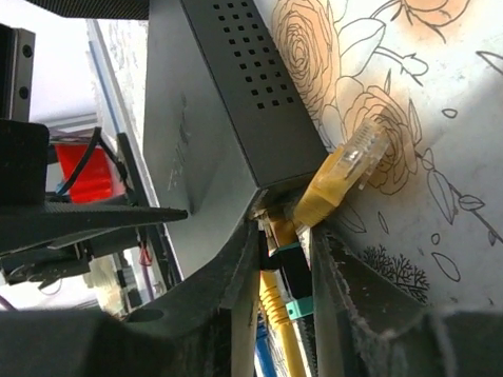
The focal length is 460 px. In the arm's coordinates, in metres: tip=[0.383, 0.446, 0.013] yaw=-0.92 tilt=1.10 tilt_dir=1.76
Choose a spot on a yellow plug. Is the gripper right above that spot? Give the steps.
Yellow plug: pixel (350, 164)
Spot straight below the gripper: (288, 226)
Error right in the image ≈ 0.030 m
Error up in the image ≈ 0.034 m
Image right, in the arm's axes = (cos(yaw), sin(yaw)) = (cos(-0.92), sin(-0.92)) = (0.606, -0.796)
Image up, in the arm's axes = (-sin(yaw), cos(yaw)) = (0.796, 0.606)
Move = error right × image right + error up × image up = 0.030 × (0.606, -0.796) + 0.034 × (0.796, 0.606) = (0.045, -0.003) m
New position = tip + move = (0.383, 0.446) + (0.045, -0.003) = (0.428, 0.443) m
Length of the move = √(0.045² + (-0.003)²) = 0.045 m
Lined up (within 0.02 m)? 0.045 ≥ 0.02, so no
